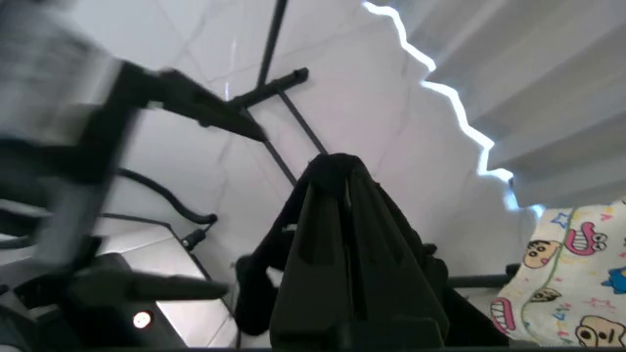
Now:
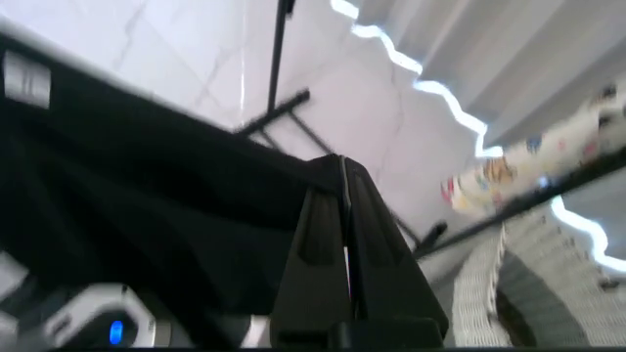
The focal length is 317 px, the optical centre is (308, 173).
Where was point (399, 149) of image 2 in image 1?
[398, 153]
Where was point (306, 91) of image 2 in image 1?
[304, 71]
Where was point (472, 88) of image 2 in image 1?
[489, 97]
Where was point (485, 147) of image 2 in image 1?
[490, 167]
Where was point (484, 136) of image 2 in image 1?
[490, 152]
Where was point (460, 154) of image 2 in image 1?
[461, 167]
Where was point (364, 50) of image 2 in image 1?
[376, 30]
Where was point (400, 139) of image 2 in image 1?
[401, 141]
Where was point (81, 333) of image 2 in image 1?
out of view
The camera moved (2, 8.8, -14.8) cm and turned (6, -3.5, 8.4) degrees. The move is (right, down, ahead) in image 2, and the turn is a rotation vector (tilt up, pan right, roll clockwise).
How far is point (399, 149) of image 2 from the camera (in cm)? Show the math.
Same point in image 1: (398, 153)
Lens distortion: small
Corrected for the turn = (398, 153) rotated by (-6, 3.5, -8.4) degrees = (417, 171)
Shift in y = 171 − 149 = 22 px
Pixels from centre = 171 − 173 = -2 px
Depth = (focal length × move down − pixels from centre × move ahead) / shift = (317 × 8.8 − (-2) × (-14.8)) / 22 = (2789.6 − 29.6) / 22 = 2760 / 22 = 125.5 cm
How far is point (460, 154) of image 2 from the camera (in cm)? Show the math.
Same point in image 1: (461, 167)
Lens distortion: small
Corrected for the turn = (461, 167) rotated by (-6, 3.5, -8.4) degrees = (485, 176)
Shift in x = 485 − 460 = 25 px
Pixels from centre = 485 − 308 = 177 px
Depth = (focal length × move right − pixels from centre × move ahead) / shift = (317 × 2 − 177 × (-14.8)) / 25 = (634 − (-2619.6)) / 25 = 3253.6 / 25 = 130.1 cm
